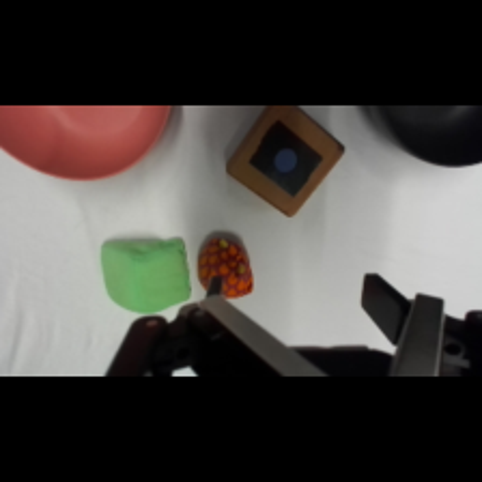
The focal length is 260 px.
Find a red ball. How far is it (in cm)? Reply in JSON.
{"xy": [224, 265], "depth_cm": 28.9}
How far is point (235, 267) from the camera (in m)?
0.291
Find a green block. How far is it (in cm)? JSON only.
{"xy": [147, 274], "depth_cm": 29.3}
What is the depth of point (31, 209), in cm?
30.1
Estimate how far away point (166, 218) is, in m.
0.312
